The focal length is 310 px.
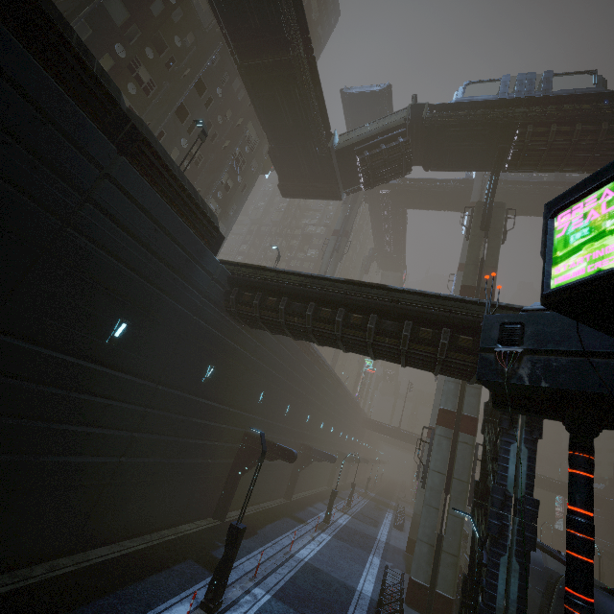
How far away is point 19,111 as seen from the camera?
712cm

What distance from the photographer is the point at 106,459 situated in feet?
35.7

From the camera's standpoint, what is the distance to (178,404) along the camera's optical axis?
1362 cm

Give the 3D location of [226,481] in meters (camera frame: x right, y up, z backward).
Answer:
(-4.78, -10.39, -18.31)

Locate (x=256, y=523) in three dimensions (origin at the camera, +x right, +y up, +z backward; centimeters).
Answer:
(-320, -1374, -1950)

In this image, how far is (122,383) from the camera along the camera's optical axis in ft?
35.6

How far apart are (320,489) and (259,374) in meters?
27.6

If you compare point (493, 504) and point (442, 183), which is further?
point (442, 183)

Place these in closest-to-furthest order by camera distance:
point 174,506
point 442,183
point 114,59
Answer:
1. point 174,506
2. point 114,59
3. point 442,183

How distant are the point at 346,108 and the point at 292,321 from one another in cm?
3385

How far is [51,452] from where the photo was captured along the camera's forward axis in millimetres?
9125

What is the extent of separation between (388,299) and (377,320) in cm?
115

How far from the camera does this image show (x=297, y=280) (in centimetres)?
1391

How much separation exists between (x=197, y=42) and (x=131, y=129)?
21.0 metres

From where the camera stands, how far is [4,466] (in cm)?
812

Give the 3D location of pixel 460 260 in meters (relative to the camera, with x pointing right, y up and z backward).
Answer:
(17.32, 5.23, -34.53)

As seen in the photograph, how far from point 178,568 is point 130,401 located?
6784 millimetres

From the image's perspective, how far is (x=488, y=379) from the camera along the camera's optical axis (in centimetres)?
515

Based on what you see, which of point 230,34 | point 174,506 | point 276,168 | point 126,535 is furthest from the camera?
point 276,168

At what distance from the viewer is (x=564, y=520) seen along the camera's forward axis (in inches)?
2301

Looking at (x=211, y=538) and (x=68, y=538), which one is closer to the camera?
(x=68, y=538)

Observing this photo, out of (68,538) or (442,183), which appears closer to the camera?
(68,538)

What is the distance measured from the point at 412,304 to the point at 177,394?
10.6m
